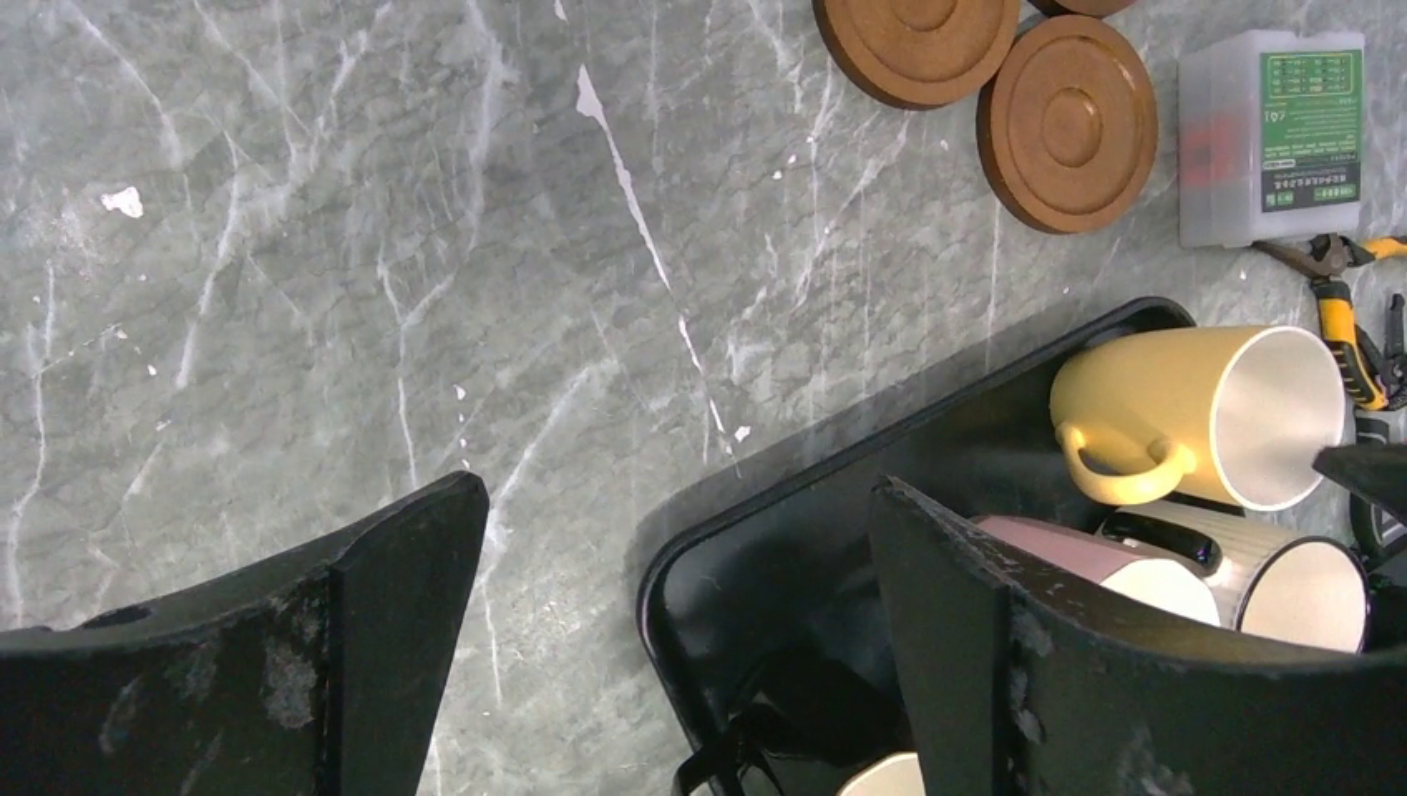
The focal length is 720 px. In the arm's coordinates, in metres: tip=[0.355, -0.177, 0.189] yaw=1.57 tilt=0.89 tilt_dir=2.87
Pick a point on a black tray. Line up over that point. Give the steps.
Black tray: at (759, 587)
Spot straight below the gripper: (564, 423)
Error right in the picture ~ 0.095 m
Error up in the picture ~ -0.082 m
Picture right, in the arm's axes = (cos(yaw), sin(yaw)) = (cos(1.57), sin(1.57)) = (0.001, 1.000)
Picture up, in the arm's axes = (-sin(yaw), cos(yaw)) = (-1.000, 0.001)
Move = error right * picture right + error up * picture up = 0.095 * (0.001, 1.000) + (-0.082) * (-1.000, 0.001) = (0.082, 0.095) m
Goal = tip + move = (0.355, -0.177) + (0.082, 0.095) = (0.437, -0.082) m
Distance to move = sqrt(0.082**2 + 0.095**2) = 0.125 m
Already lined up (within 0.02 m)? 0.125 >= 0.02, so no
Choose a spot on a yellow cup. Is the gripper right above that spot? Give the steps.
Yellow cup: at (1198, 407)
Spot straight below the gripper: (564, 423)
Error right in the picture ~ 0.251 m
Error up in the picture ~ 0.011 m
Picture right, in the arm's axes = (cos(yaw), sin(yaw)) = (cos(1.57), sin(1.57)) = (0.001, 1.000)
Picture up, in the arm's axes = (-sin(yaw), cos(yaw)) = (-1.000, 0.001)
Move = error right * picture right + error up * picture up = 0.251 * (0.001, 1.000) + 0.011 * (-1.000, 0.001) = (-0.011, 0.251) m
Goal = tip + move = (0.355, -0.177) + (-0.011, 0.251) = (0.344, 0.074) m
Distance to move = sqrt((-0.011)**2 + 0.251**2) = 0.251 m
Lined up (within 0.02 m)? 0.251 >= 0.02, so no
